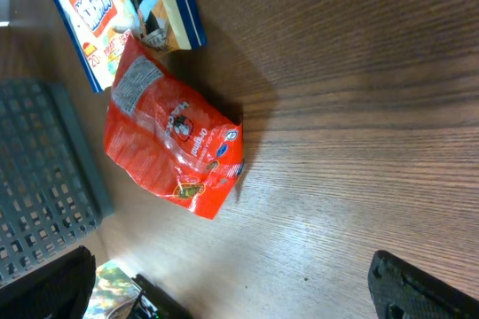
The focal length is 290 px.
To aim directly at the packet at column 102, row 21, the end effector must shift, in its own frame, up.
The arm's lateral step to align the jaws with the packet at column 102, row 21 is 12.4 centimetres left.
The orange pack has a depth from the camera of 21.8 centimetres.
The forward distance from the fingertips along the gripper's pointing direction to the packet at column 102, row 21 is 23.0 centimetres.
